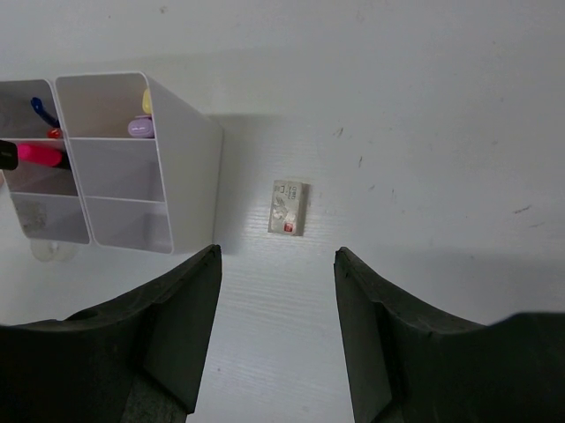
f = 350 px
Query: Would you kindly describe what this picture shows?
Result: Two dark gripper fingers reach over a white surface holding a small flat rectangular item, with a white compartmented organizer containing a few colorful objects on the left.
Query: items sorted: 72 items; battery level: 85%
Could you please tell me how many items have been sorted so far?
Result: So far, 72 items have been sorted.
Query: Guess how far the spot at pixel (403,167) is from the lens.
Result: Approx. 332mm
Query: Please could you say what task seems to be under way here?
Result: Probably picking up the small rectangular item
Query: How much distance separates the camera from the point @ (289,208)?
Result: Approx. 346mm
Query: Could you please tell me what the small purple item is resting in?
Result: The small purple item is in an upper compartment of the white organizer.
